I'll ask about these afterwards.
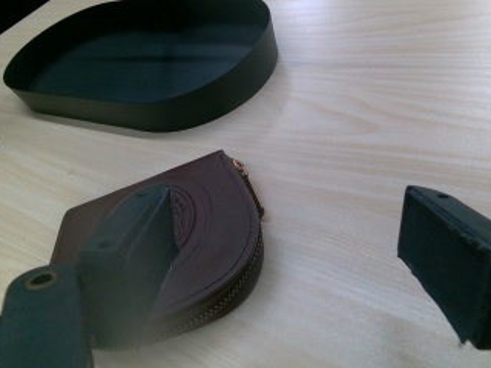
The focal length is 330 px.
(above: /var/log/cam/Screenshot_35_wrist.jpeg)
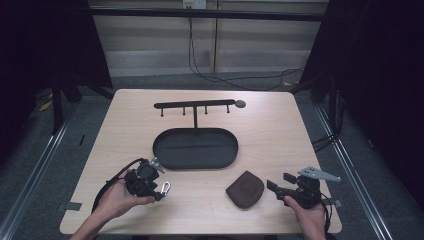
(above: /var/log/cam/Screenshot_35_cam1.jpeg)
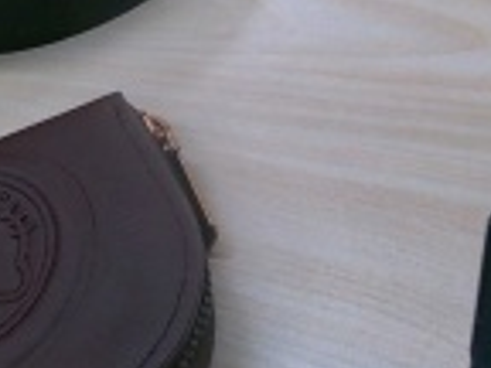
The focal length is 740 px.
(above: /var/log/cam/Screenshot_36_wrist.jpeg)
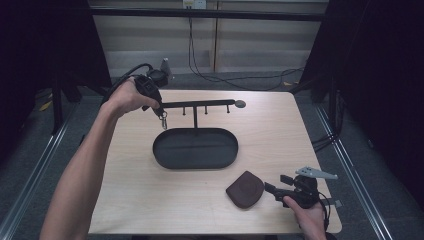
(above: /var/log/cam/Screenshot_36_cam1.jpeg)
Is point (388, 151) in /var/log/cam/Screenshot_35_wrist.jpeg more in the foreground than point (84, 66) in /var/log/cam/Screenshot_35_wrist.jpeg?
Yes.
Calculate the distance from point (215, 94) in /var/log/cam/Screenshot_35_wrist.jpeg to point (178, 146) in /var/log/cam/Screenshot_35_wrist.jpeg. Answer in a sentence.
I'd say 4.6 centimeters.
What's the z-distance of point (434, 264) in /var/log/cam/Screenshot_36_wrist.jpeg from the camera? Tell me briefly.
Looks like 16.6 centimeters.
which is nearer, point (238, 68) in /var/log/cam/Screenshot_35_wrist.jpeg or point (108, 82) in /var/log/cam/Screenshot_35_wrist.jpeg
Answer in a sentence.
The closer one is point (238, 68) in /var/log/cam/Screenshot_35_wrist.jpeg.
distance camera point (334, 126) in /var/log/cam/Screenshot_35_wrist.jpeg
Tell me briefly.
21.2 centimeters from the camera.
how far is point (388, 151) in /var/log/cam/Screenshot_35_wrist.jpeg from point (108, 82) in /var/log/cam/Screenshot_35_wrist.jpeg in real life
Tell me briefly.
Estimated: 27.1 centimeters.
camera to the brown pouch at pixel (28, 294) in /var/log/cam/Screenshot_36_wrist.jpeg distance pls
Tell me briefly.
14.8 centimeters from the camera.
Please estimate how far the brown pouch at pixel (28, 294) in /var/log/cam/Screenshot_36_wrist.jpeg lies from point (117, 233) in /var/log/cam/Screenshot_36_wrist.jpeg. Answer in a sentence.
They're about 2.2 centimeters apart.
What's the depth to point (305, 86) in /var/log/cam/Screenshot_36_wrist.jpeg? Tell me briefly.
Roughly 20.4 centimeters from the viewpoint.
